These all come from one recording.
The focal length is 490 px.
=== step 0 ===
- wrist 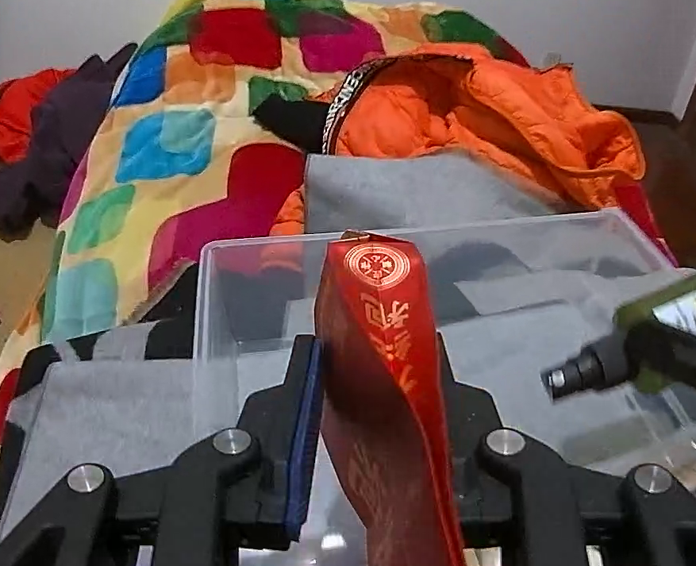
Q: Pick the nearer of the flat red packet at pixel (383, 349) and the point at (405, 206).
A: flat red packet at pixel (383, 349)
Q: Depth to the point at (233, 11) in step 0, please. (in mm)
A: 708
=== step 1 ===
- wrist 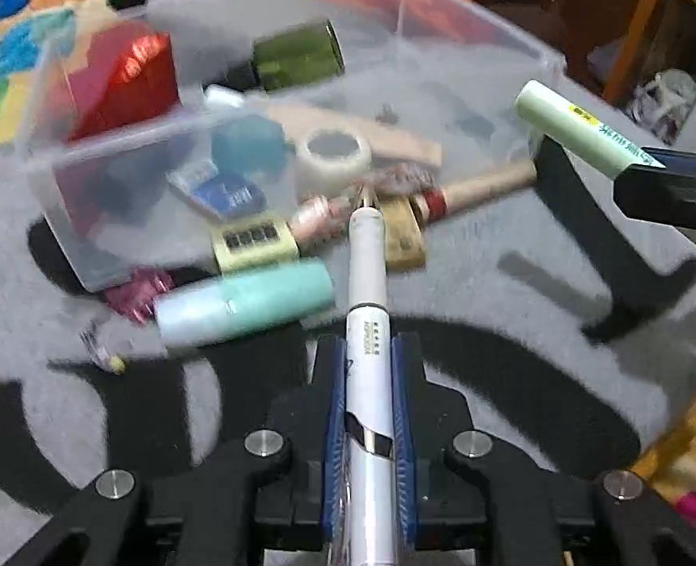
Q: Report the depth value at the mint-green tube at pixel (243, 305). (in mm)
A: 185
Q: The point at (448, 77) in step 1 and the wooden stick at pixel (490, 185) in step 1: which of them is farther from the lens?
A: wooden stick at pixel (490, 185) in step 1
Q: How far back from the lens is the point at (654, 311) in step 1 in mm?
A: 201
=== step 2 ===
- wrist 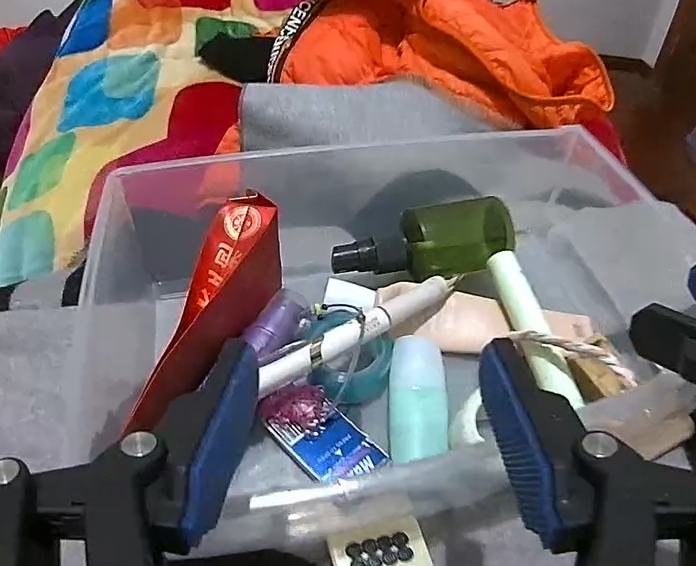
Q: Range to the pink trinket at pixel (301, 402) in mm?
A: 199
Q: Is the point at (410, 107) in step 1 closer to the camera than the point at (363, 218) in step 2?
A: yes
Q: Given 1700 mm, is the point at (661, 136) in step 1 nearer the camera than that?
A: yes
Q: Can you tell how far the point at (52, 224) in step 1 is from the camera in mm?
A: 167
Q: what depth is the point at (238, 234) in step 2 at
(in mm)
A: 205
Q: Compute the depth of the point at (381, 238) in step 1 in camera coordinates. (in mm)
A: 152
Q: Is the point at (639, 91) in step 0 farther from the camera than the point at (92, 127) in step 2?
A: yes
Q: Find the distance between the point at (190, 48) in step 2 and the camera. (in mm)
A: 562
